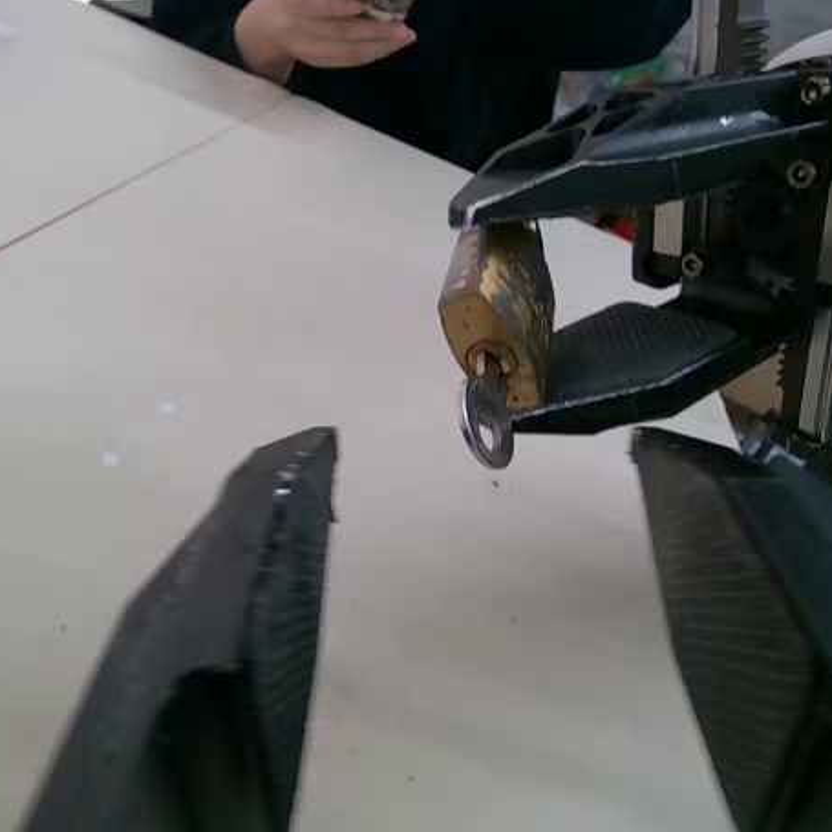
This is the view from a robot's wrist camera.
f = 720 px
- camera-to-key distance: 10.0 cm
- the key longest visible dimension: 1.6 cm
